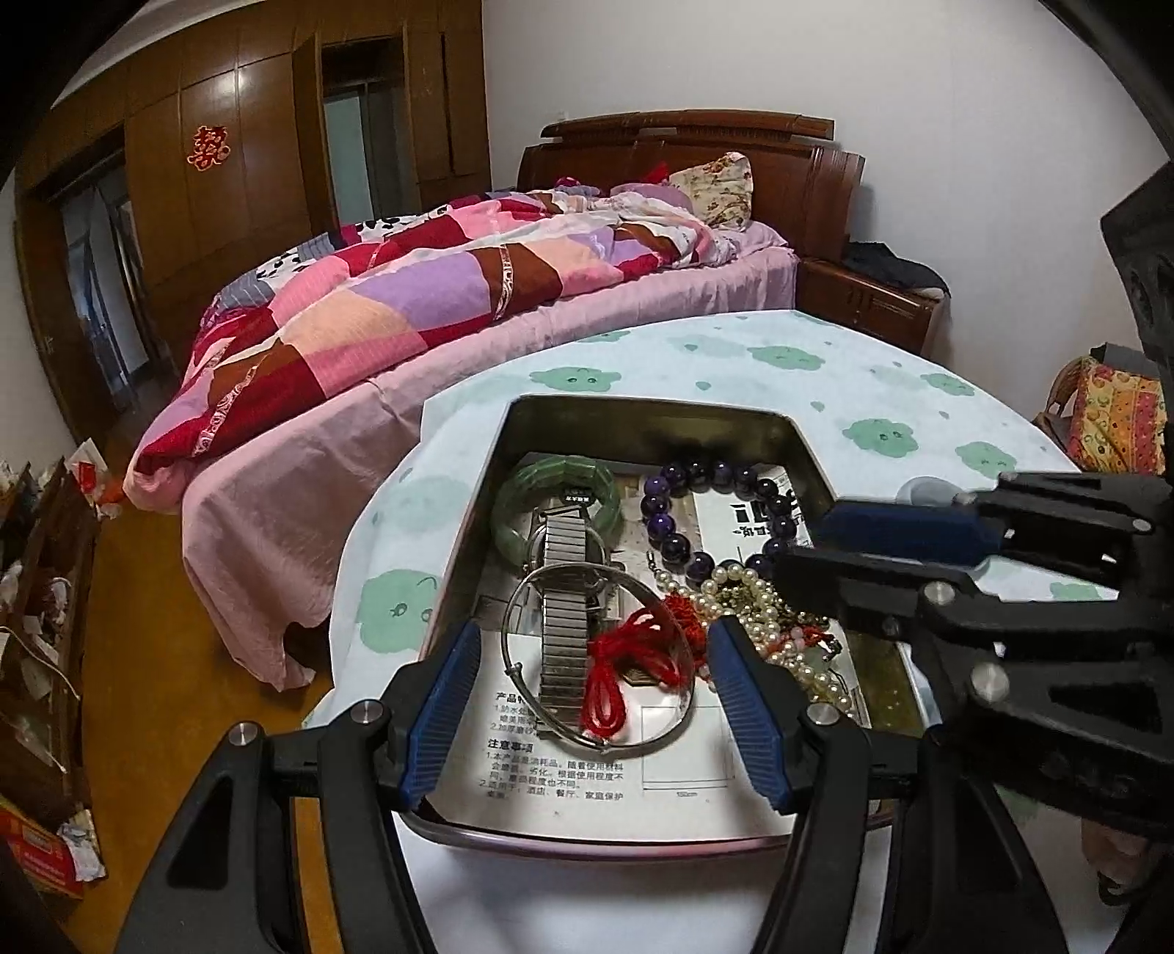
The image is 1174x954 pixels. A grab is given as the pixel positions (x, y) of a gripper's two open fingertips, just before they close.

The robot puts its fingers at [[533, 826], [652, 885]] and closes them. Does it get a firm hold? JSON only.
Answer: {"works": false, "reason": "finger_hits_object"}

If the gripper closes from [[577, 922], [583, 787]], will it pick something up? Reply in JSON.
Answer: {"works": true}

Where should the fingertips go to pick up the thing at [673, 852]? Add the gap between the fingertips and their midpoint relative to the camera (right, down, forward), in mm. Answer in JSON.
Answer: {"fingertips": [[597, 900], [602, 813]], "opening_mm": 27, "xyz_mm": [2, 95, 96]}

